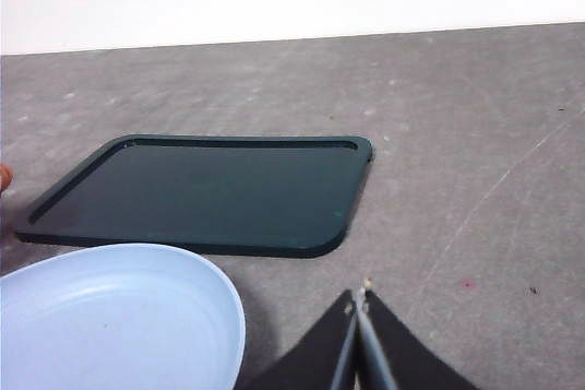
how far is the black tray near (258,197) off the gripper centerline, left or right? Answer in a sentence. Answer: That's 7.9 centimetres to the left.
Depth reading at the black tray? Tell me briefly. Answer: 38.8 centimetres from the camera.
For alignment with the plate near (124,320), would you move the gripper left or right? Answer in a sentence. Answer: I'm going with left.
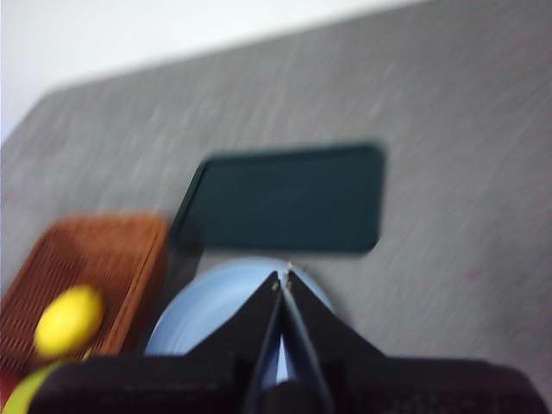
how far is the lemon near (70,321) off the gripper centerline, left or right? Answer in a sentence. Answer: That's 23.2 centimetres to the left.
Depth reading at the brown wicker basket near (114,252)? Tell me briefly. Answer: 50.0 centimetres from the camera.
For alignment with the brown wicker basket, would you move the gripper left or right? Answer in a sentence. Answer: I'm going with left.
